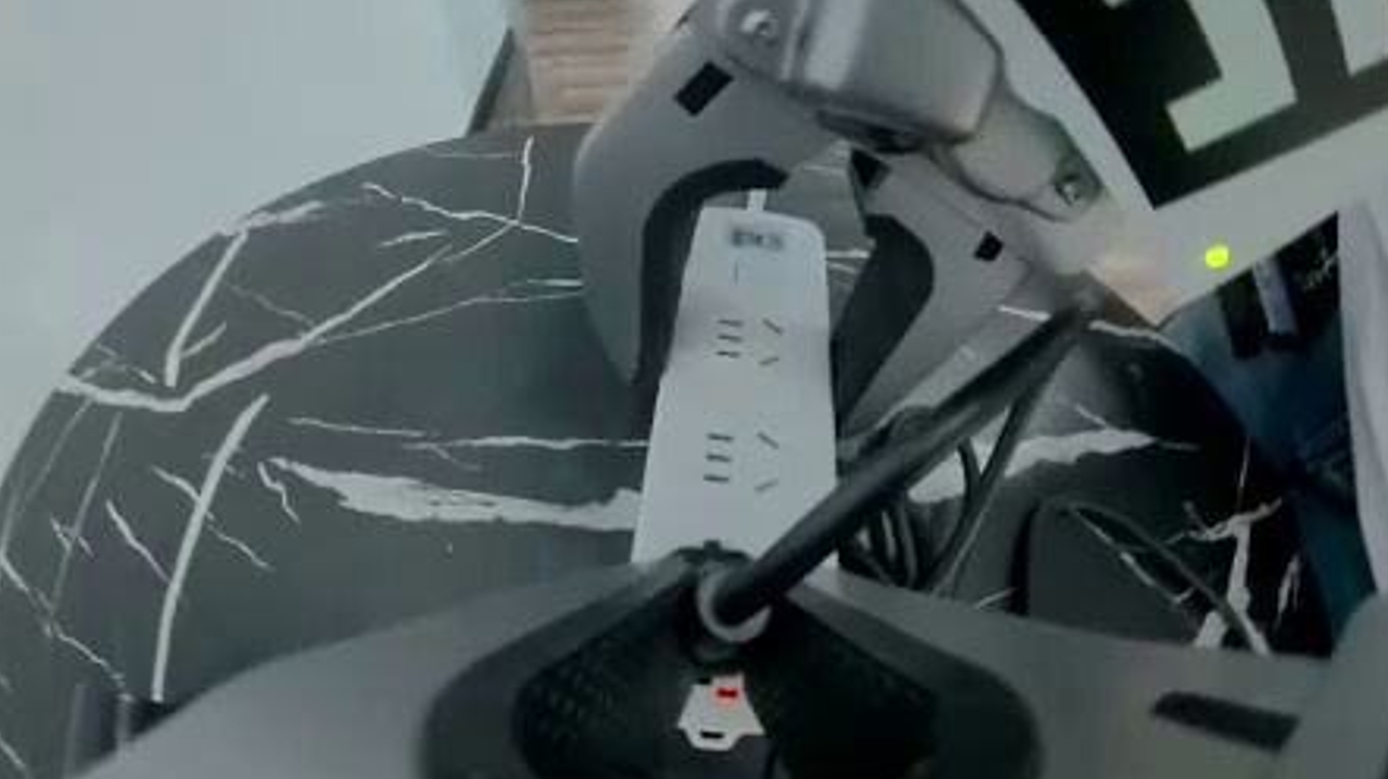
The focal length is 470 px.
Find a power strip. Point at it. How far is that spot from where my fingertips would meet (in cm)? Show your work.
Where the fingertips would meet: at (739, 554), depth ≈ 11.0 cm
Power strip: at (742, 450), depth ≈ 13.1 cm
Ahead = object depth - fingertip depth = 13.1 - 11.0 = 2.1 cm
Right of the fingertips ≈ 0.2 cm
Down from the fingertips ≈ -2.1 cm
Total distance = sqrt(ahead^2 + right^2 + down^2) = sqrt(2.1^2 + 0.2^2 + (-2.1)^2) = 3.0 cm
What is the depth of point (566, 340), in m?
0.180
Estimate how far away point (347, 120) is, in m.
0.672
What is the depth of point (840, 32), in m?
0.062
